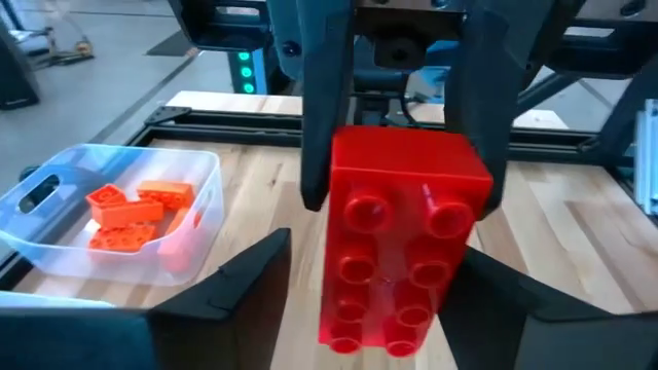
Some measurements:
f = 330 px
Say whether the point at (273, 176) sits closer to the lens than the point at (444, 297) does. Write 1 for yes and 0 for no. 0
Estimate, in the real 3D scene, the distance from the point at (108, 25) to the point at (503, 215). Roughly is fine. About 488cm apart.
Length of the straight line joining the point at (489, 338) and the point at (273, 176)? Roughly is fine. Estimated: 43cm.
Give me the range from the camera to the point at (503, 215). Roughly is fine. Maybe 42cm.
